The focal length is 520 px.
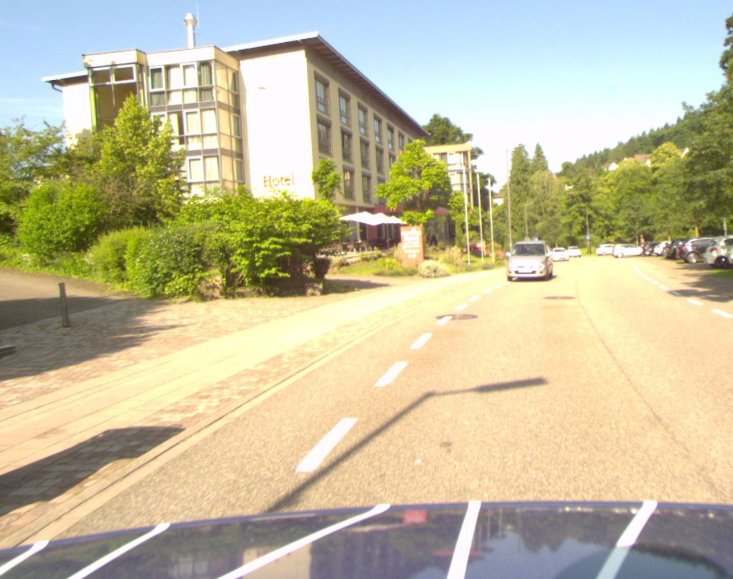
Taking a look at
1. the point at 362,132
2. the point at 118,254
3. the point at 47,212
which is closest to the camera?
the point at 118,254

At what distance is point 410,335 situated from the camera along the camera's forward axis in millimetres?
9276

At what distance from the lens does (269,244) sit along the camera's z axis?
1460cm

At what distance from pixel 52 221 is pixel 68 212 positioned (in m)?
0.51

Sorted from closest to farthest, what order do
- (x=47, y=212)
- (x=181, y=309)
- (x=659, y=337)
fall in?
(x=659, y=337) < (x=181, y=309) < (x=47, y=212)

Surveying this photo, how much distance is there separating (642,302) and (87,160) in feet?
72.1

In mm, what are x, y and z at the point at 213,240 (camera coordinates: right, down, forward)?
(-3766, -1343, 14748)

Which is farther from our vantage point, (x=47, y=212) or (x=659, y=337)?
(x=47, y=212)

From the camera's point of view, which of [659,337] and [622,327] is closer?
[659,337]

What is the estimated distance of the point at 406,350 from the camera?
822 centimetres

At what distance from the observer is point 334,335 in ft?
32.3

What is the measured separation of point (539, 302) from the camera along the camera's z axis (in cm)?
1314

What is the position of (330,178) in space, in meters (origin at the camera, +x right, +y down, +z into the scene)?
(-1.57, -5.95, 28.29)

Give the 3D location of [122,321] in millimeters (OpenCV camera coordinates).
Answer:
(-4933, 609, 12528)

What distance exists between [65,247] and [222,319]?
1057cm

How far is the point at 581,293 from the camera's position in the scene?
50.0 feet

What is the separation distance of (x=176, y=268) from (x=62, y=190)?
807cm

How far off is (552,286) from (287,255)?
912 centimetres

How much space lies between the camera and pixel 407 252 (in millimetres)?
26831

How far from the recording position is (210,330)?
11.2 metres

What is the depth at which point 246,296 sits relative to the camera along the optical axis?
15.5 m

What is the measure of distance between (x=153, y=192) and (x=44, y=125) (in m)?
4.32

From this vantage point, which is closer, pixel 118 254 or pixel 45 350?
pixel 45 350
